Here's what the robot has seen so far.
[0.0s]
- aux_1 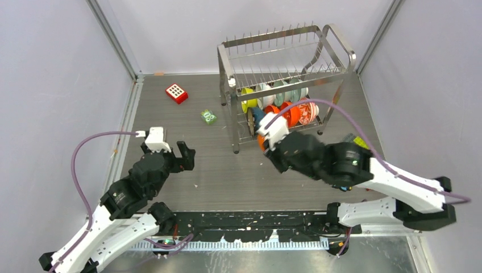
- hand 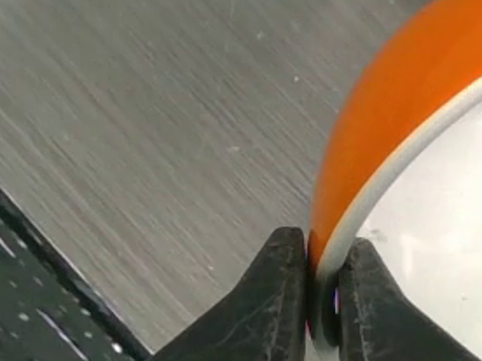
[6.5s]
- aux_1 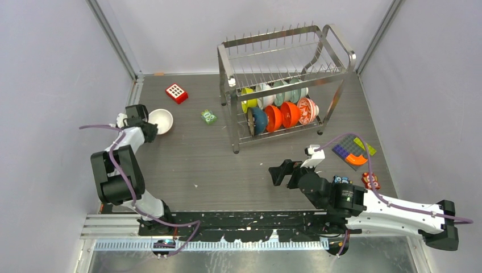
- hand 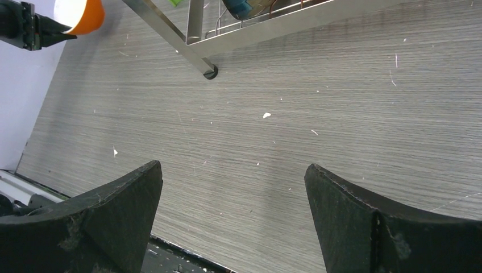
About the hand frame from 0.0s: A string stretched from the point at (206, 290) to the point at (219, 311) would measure 350 millimetres.
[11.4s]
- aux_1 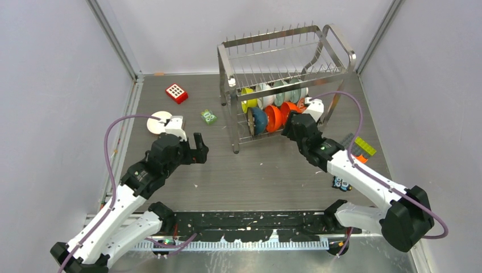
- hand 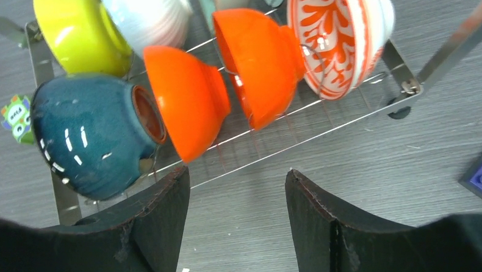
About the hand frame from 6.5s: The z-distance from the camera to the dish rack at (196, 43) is 296 millimetres.
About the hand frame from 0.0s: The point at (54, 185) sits 459 millimetres from the camera.
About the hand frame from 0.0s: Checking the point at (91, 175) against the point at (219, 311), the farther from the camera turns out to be the point at (91, 175).
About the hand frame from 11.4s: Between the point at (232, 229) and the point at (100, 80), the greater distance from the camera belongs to the point at (232, 229).
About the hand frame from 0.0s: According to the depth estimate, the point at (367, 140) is 119 millimetres from the camera.
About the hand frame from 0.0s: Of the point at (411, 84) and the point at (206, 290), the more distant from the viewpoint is the point at (206, 290).
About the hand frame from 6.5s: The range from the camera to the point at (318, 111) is 285 millimetres.
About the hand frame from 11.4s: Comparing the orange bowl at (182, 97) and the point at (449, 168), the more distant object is the point at (449, 168).
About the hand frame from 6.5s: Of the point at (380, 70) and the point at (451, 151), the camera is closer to the point at (451, 151).
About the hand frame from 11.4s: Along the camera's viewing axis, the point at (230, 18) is 201 millimetres out.
